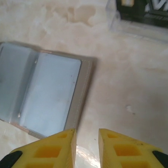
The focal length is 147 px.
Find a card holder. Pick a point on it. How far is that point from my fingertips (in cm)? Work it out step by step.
Where the fingertips would meet: pixel (87, 135), depth ≈ 9.3 cm
Card holder: pixel (35, 92), depth ≈ 17.6 cm
Ahead = object depth - fingertip depth = 17.6 - 9.3 = 8.3 cm
Right of the fingertips ≈ -6.3 cm
Down from the fingertips ≈ -2.1 cm
Distance = sqrt(ahead^2 + right^2 + down^2) = sqrt(8.3^2 + (-6.3)^2 + (-2.1)^2) = 10.6 cm
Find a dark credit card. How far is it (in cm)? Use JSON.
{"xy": [161, 6], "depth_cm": 12.2}
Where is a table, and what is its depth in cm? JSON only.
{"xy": [146, 101], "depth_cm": 14.3}
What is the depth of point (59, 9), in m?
0.196
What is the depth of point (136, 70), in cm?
15.1
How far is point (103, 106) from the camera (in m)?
0.156
